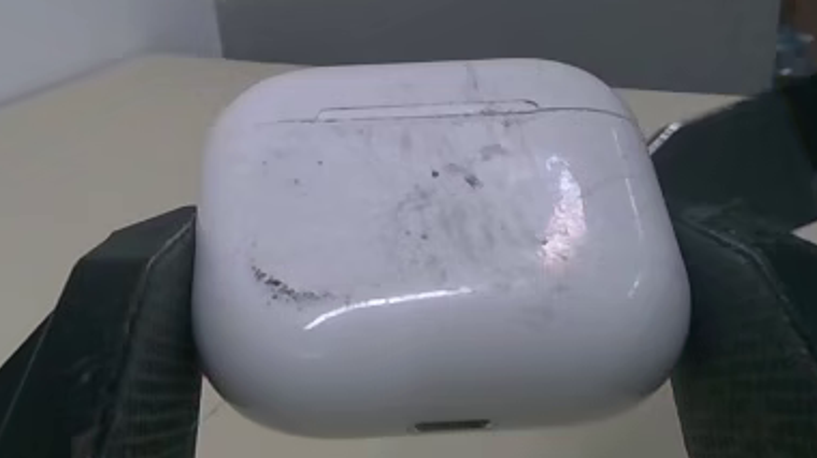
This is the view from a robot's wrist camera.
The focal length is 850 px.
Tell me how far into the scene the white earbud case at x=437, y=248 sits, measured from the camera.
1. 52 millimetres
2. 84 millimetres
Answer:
2.
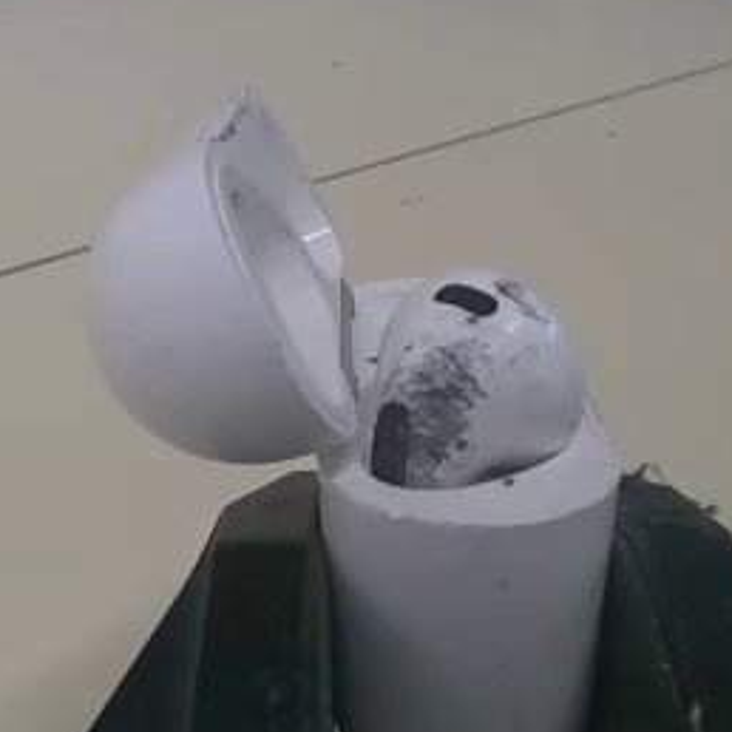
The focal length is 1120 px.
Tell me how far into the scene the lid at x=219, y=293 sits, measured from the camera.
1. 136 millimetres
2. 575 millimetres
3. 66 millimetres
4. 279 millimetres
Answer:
3.
